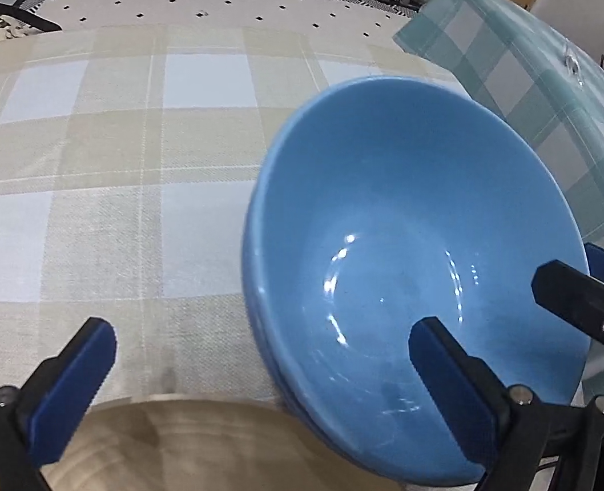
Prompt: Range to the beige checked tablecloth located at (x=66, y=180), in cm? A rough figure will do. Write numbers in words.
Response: Nineteen centimetres.

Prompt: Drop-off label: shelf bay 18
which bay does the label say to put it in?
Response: Bay 18

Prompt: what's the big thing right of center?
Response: It's a glossy blue bowl.

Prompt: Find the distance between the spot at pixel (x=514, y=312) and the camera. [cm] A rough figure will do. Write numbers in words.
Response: Seventeen centimetres.

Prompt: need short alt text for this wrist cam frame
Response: Gripper over a bowl on checked cloth

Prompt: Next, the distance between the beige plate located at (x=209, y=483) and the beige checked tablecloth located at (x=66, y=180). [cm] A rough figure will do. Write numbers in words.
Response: Twenty centimetres.

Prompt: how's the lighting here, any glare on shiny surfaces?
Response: It's fairly bright, with some small white reflections on glossy surfaces.

